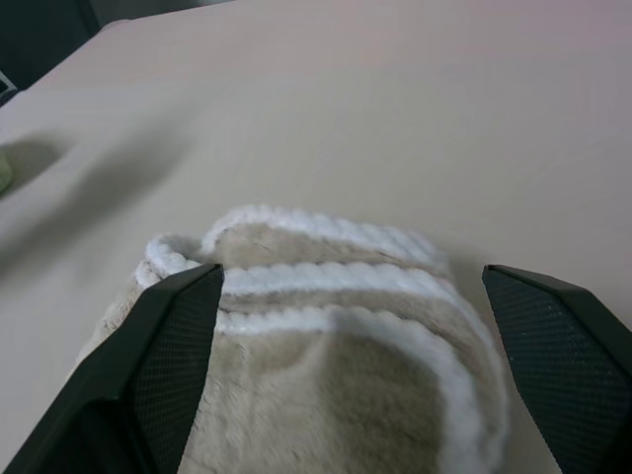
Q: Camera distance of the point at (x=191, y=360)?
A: 7.9 cm
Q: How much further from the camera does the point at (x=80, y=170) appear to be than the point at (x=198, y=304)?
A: 24.9 cm
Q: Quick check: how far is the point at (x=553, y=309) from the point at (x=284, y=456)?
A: 7.2 cm
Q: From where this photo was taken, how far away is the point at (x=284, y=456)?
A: 9.9 cm
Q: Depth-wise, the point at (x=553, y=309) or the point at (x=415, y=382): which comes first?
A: the point at (x=553, y=309)
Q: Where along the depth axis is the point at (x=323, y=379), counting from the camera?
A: 10.6 cm
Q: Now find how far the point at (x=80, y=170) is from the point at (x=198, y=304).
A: 31.3 cm
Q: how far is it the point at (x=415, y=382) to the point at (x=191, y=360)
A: 5.6 cm
